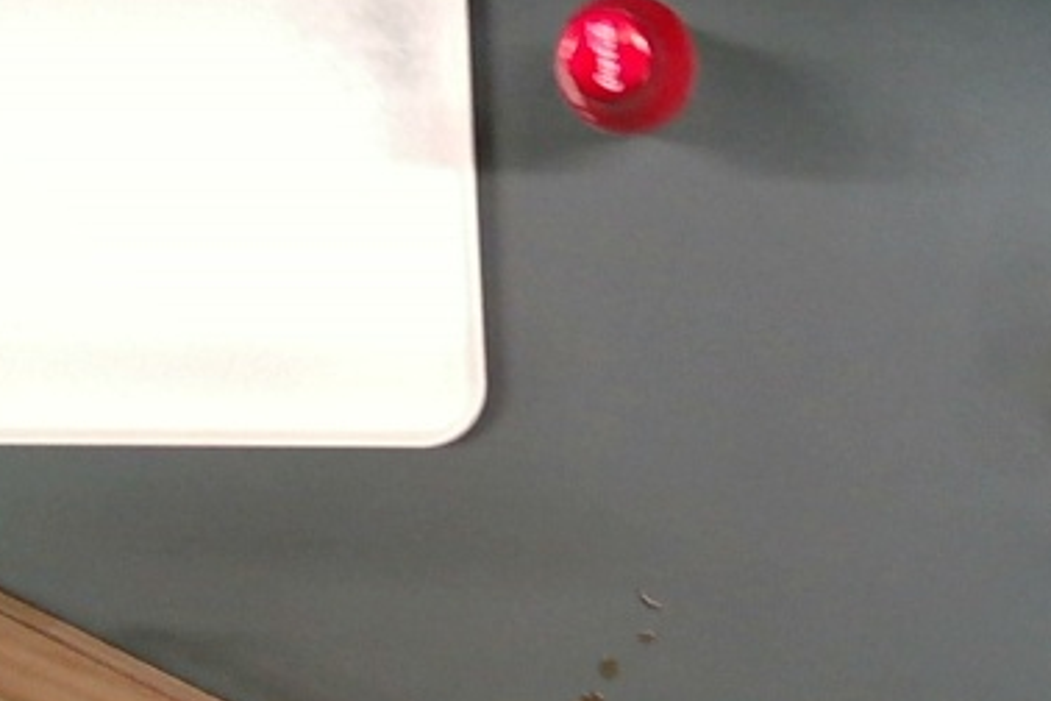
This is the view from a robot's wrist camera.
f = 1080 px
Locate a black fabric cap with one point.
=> not in view
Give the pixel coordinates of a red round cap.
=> (621, 62)
